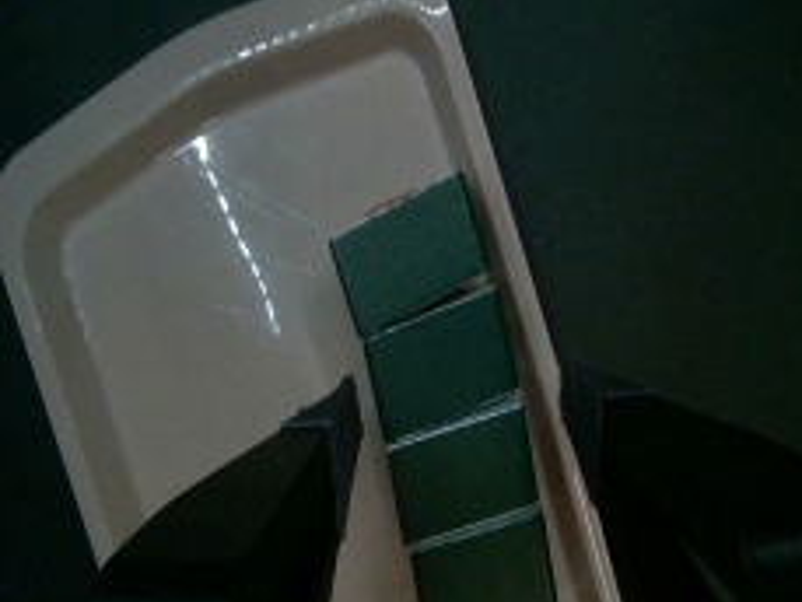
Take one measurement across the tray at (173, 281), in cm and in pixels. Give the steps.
Physical size ≈ 15.2 cm
Edges: (73, 487), (549, 342)
Size in the image = √((549 - 73)² + (487 - 342)²) = 498 px
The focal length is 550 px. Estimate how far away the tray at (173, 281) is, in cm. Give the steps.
Depth = focal length × physical size / size in the image = 550 × 15.2 / 498 = 16.8 cm
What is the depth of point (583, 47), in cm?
17.7
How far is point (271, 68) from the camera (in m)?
0.175
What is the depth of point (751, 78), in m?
0.176
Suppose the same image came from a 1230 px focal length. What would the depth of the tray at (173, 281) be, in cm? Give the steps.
Depth = focal length × physical size / size in the image = 1230 × 15.2 / 498 = 37.5 cm
